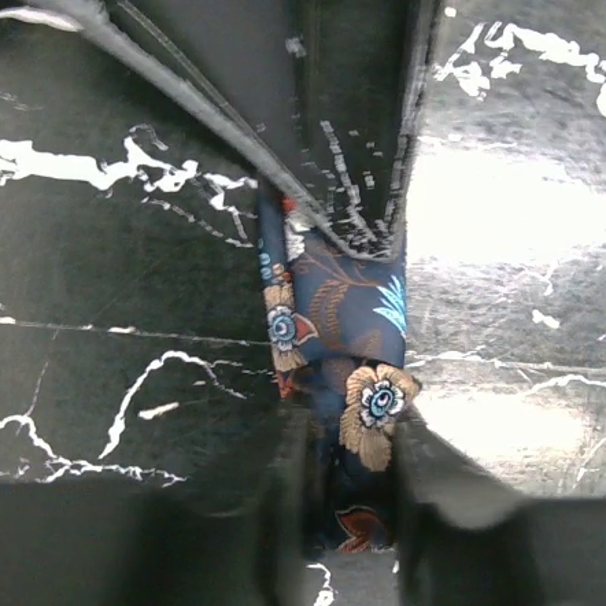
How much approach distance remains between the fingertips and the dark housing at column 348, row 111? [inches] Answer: 0.7 in.
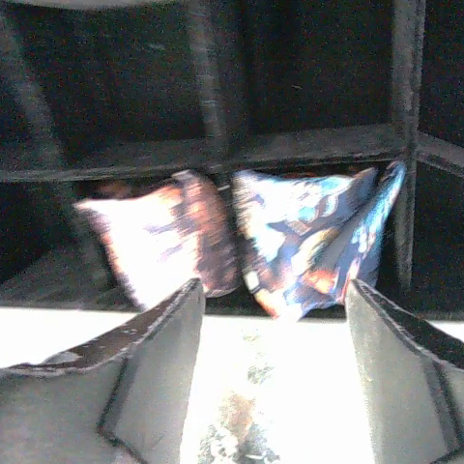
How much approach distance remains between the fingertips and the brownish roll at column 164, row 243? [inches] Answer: 1.2 in.
